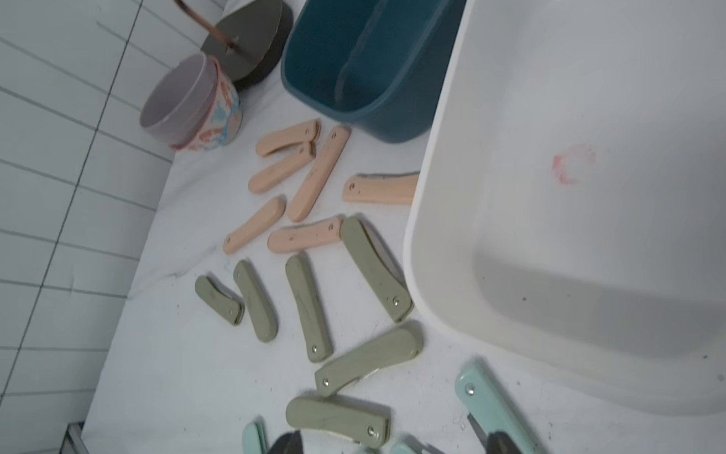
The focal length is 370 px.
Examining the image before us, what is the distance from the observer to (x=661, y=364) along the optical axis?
168mm

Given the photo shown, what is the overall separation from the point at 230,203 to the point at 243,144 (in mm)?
77

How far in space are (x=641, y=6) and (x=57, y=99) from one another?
0.70m

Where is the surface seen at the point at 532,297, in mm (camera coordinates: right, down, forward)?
(104, 40, 217)

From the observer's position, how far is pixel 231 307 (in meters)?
0.41

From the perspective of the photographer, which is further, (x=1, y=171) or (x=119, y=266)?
(x=119, y=266)

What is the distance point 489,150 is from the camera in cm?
25.7

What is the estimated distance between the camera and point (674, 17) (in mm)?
208

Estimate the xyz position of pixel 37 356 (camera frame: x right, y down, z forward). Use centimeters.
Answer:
(-46.4, 17.5, 56.9)

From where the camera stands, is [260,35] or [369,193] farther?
[260,35]

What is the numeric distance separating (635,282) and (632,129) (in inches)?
3.31

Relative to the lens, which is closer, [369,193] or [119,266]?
[369,193]

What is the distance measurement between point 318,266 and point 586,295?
0.22 m

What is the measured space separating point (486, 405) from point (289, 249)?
225mm

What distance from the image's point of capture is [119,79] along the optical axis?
618 mm

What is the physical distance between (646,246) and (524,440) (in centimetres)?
11.9

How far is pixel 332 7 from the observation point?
1.186 ft

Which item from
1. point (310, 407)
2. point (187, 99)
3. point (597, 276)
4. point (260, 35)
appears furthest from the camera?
point (260, 35)

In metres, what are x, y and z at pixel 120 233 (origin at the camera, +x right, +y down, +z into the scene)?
(-0.383, 0.010, 0.627)

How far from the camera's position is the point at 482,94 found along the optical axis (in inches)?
9.67

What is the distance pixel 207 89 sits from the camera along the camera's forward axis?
45.4 centimetres

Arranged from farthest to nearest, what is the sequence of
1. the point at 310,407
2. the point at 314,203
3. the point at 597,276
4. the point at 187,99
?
the point at 187,99, the point at 314,203, the point at 310,407, the point at 597,276

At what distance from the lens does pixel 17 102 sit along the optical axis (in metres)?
0.55
